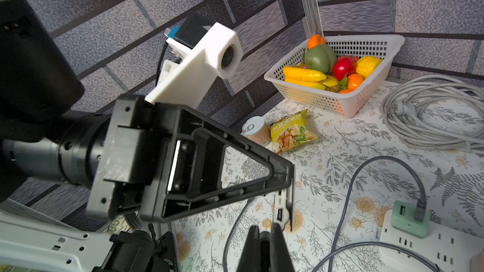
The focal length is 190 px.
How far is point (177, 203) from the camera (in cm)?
11.6
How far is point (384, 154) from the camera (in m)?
0.413
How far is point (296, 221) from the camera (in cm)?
38.9
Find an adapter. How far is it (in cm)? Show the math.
Position in the image: (404, 222)
Edge pixels: (406, 232), (415, 205)
Size in the image = sqrt((415 - 406)^2 + (232 - 205)^2) = 28 px
Actual size: about 4.0 cm
Depth = focal length * actual size / size in the image = 190 * 4.0 / 28 = 27.1 cm
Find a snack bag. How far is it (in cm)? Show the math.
Position in the image: (290, 132)
Edge pixels: (271, 139), (307, 125)
Size in the image = sqrt((307 - 271)^2 + (139 - 125)^2) = 39 px
Actual size: about 10.5 cm
Depth = focal length * actual size / size in the image = 190 * 10.5 / 39 = 51.2 cm
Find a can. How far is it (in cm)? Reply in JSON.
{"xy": [257, 131], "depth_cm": 54.4}
